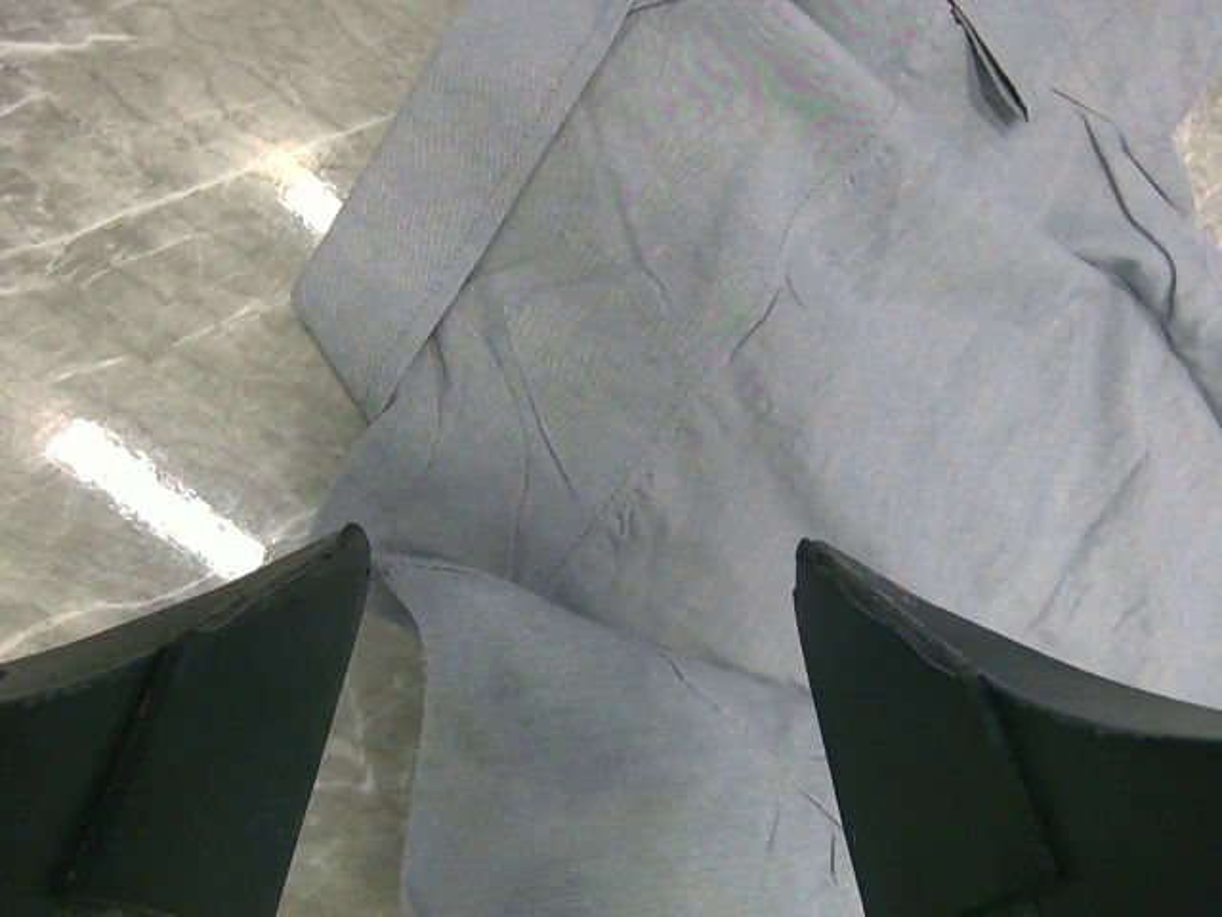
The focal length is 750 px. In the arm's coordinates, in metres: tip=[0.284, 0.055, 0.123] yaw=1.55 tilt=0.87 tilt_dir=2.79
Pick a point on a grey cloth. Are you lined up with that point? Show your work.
Grey cloth: pixel (684, 287)
Where the gripper would land if lowered straight down: (480, 492)
Gap right in the image ≈ 0.068 m
Gap up in the image ≈ 0.069 m
Image right, in the arm's axes = (cos(yaw), sin(yaw)) = (cos(1.55), sin(1.55)) = (0.021, 1.000)
Image up, in the arm's axes = (-sin(yaw), cos(yaw)) = (-1.000, 0.021)
Move = gap right × image right + gap up × image up = 0.068 × (0.021, 1.000) + 0.069 × (-1.000, 0.021) = (-0.068, 0.069) m
New position = tip + move = (0.284, 0.055) + (-0.068, 0.069) = (0.216, 0.124) m
Distance to move = √((-0.068)² + 0.069²) = 0.097 m
Lined up (within 0.02 m)? 0.097 ≥ 0.02, so no
